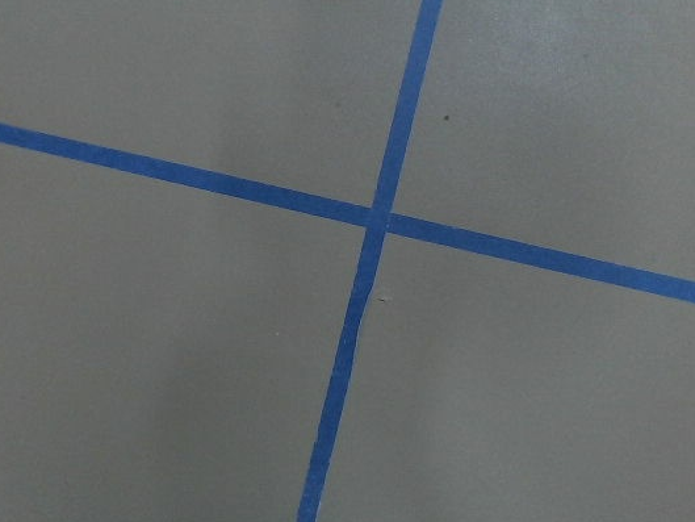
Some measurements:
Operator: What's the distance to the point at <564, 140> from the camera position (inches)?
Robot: 11.6 inches
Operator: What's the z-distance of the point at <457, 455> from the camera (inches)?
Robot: 11.8 inches
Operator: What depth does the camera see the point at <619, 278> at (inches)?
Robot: 11.5 inches
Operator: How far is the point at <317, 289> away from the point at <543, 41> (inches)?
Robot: 6.6 inches
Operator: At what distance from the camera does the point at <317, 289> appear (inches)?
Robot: 12.1 inches
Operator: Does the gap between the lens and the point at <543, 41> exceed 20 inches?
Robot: no
